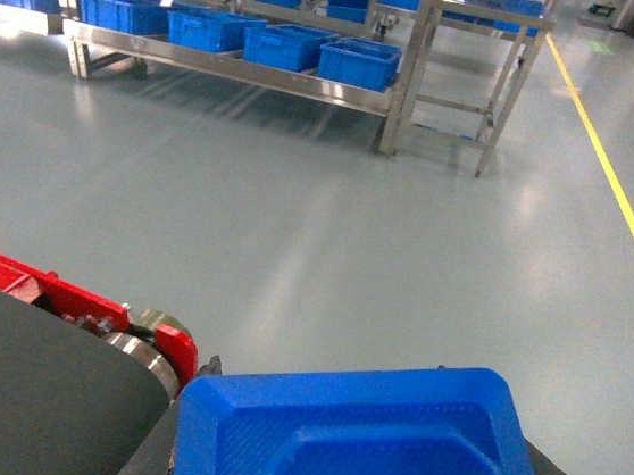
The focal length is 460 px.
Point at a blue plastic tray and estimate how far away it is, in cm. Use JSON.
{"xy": [386, 457], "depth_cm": 6.1}
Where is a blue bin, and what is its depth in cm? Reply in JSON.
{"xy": [355, 61], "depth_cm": 227.1}
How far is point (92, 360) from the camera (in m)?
0.360
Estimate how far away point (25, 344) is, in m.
0.361
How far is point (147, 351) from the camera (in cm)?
39.1
